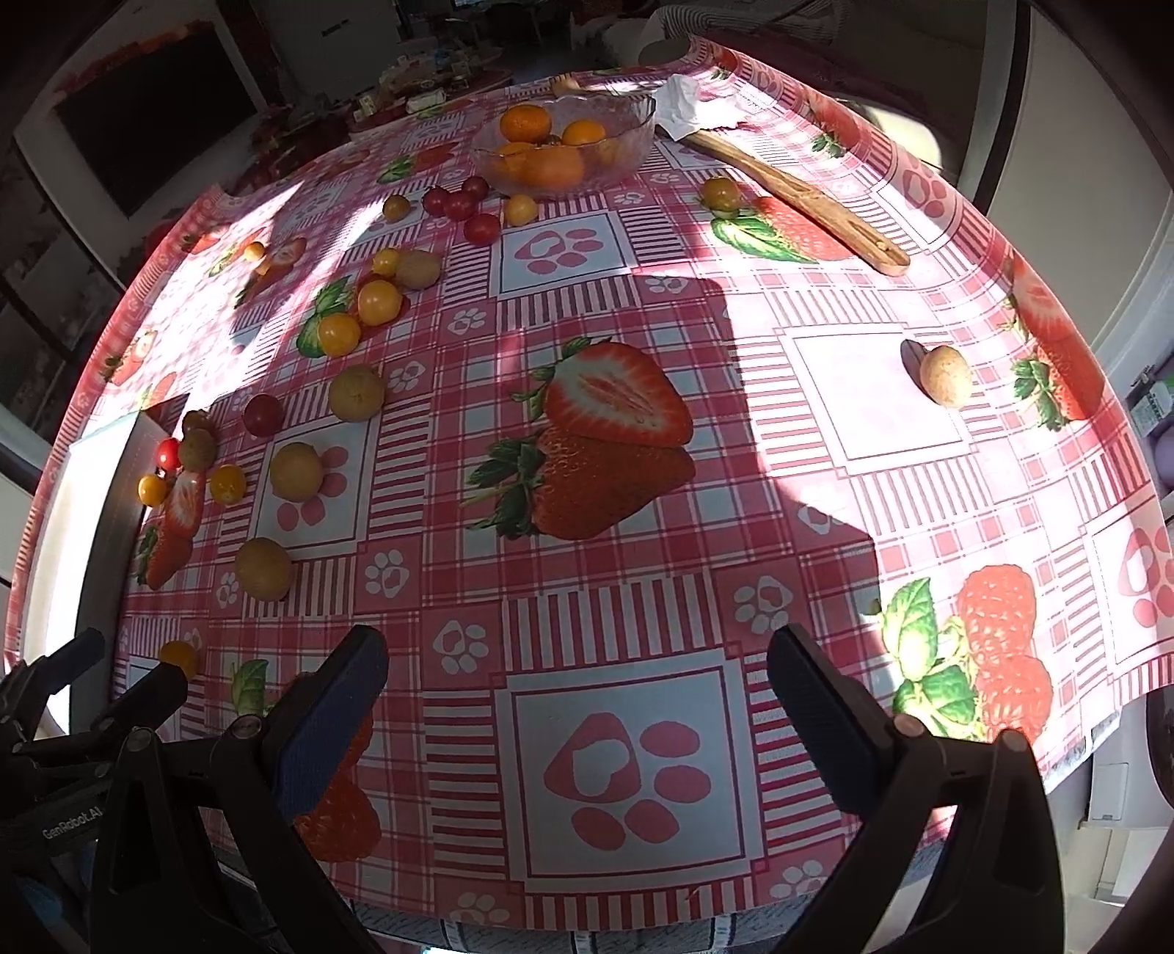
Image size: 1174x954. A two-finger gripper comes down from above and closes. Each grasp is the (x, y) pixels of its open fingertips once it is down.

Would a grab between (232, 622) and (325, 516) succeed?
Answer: Yes

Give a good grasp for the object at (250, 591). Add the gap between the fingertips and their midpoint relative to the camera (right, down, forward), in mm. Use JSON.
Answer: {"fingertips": [[260, 627], [296, 523]], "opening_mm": 47, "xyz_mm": [-123, 30, 156]}

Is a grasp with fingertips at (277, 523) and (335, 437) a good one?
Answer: Yes

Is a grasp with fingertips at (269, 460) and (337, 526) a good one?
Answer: Yes

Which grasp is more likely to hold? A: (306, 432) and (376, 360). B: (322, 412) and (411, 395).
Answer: B

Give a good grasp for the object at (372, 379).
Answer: [[326, 440], [403, 368]]

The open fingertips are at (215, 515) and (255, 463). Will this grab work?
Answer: Yes

